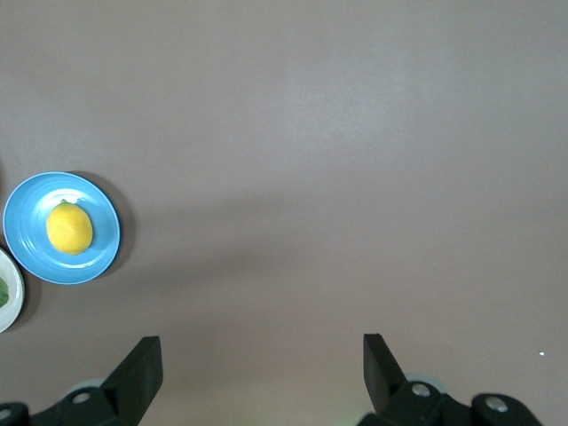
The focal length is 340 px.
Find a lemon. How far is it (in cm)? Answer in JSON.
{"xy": [69, 228], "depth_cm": 53.9}
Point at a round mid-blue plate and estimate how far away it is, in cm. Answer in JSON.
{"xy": [40, 193], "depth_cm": 57.6}
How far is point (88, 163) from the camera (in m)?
0.582
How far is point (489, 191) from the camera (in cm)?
58.9
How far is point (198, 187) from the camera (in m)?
0.589
